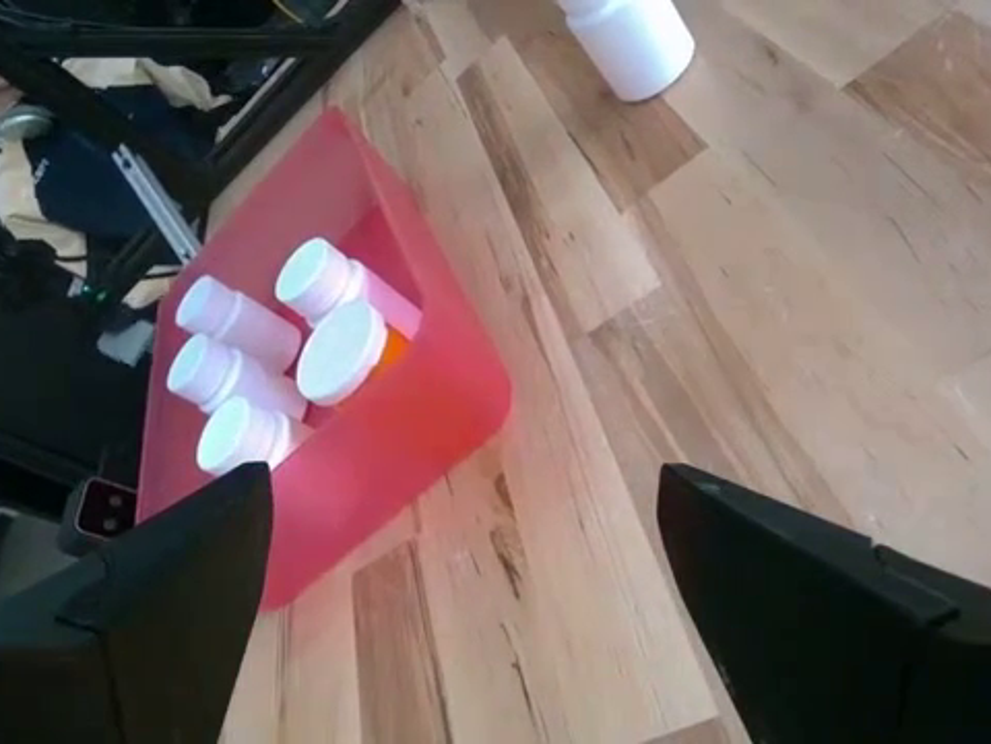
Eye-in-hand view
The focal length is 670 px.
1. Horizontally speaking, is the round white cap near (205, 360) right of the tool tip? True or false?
False.
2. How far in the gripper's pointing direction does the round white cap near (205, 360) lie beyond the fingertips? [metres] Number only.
0.238
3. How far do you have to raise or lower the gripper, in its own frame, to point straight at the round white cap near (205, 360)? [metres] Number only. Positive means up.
-0.063
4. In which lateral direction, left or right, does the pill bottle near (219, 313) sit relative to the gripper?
left
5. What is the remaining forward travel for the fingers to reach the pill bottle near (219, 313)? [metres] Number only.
0.293
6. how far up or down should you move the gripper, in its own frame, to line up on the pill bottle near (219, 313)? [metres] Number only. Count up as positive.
-0.052
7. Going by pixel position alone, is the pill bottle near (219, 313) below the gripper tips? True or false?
False.
